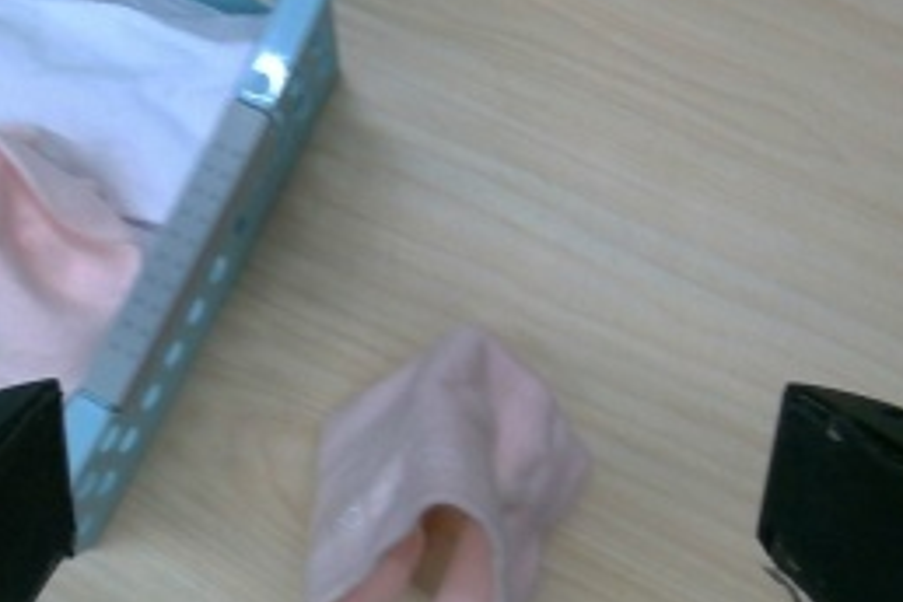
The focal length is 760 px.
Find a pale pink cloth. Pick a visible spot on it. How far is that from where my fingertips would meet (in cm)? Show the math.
Where the fingertips would meet: at (404, 422), depth ≈ 11.2 cm
Pale pink cloth: at (456, 460), depth ≈ 21.1 cm
Forward = object depth - fingertip depth = 21.1 - 11.2 = 9.9 cm
Right of the fingertips ≈ 2.2 cm
Down from the fingertips ≈ 1.8 cm
Distance = √(forward² + right² + down²) = √(9.9² + 2.2² + 1.8²) = 10.3 cm
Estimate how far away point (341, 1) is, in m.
0.274
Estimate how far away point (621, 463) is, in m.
0.243
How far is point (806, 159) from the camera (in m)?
0.250
